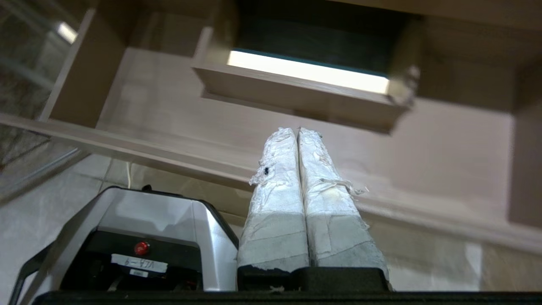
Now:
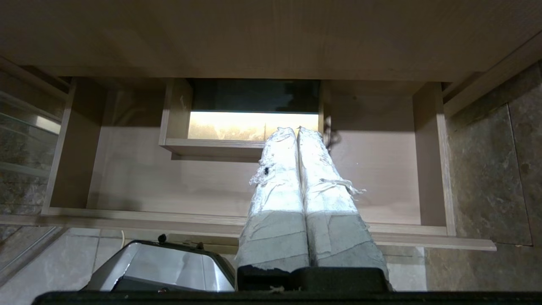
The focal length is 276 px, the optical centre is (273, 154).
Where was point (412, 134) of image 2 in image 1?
[507, 116]
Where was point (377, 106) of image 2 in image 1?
[465, 76]
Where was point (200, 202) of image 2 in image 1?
[226, 152]
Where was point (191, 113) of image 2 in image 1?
[232, 51]
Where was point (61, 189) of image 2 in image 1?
[67, 102]
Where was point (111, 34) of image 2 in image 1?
out of view
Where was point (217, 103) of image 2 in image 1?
[266, 42]
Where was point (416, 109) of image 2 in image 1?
[522, 86]
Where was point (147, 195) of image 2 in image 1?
[165, 133]
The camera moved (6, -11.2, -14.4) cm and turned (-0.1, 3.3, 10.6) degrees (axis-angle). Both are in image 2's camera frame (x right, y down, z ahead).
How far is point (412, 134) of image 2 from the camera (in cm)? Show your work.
Match in image 1: (507, 116)
Lens distortion: small
Without the rotation = (507, 116) rotated by (0.1, -3.3, -10.6) degrees = (471, 78)
Disparity in x = 471 - 412 = 59 px
Pixels from centre = 471 - 273 = 198 px
Depth = (focal length * move right - pixels from centre * move ahead) / disparity = (276 * 6 - 198 * (-14.4)) / 59 = (1656 - (-2851.2)) / 59 = 4507.2 / 59 = 76.4 cm
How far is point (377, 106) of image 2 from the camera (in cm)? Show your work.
Match in image 1: (465, 76)
Lens distortion: small
Without the rotation = (465, 76) rotated by (0.1, -3.3, -10.6) degrees = (426, 47)
Disparity in y = 47 - 106 = -59 px
Pixels from centre = 47 - 154 = -107 px
Depth = (focal length * move down - pixels from centre * move ahead) / disparity = (276 * (-11.2) - (-107) * (-14.4)) / (-59) = (-3091.2 - 1540.8) / (-59) = -4632 / (-59) = 78.5 cm
